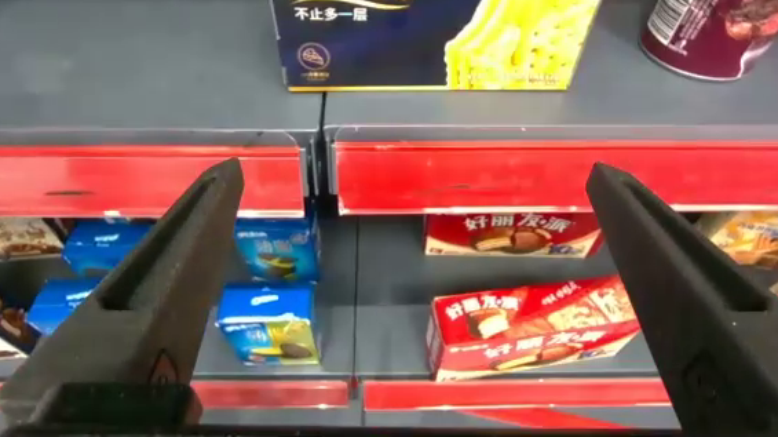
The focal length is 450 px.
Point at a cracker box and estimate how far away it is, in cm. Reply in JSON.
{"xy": [417, 15], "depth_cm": 22.4}
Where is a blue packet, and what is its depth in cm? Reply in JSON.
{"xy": [265, 312], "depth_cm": 46.3}
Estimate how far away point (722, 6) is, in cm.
23.5
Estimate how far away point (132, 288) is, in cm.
8.2
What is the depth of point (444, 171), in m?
0.25
